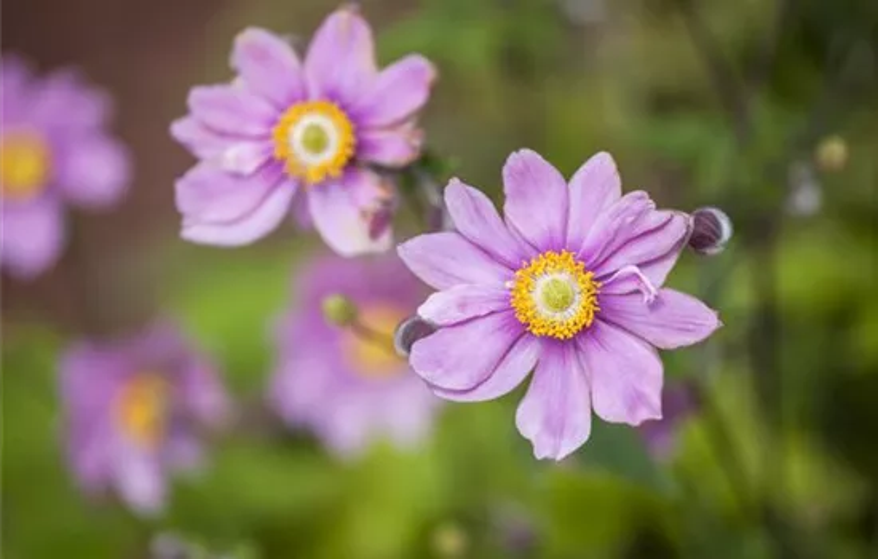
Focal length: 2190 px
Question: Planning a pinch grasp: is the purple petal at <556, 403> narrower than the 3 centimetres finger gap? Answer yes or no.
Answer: yes

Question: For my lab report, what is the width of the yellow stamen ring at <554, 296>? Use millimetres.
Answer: 17 millimetres

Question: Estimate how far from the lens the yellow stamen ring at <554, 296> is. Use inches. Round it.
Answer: 16 inches

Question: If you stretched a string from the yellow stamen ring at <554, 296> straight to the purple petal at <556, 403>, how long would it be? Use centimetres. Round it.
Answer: 2 centimetres

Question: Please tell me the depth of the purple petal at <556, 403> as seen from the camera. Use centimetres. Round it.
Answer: 42 centimetres

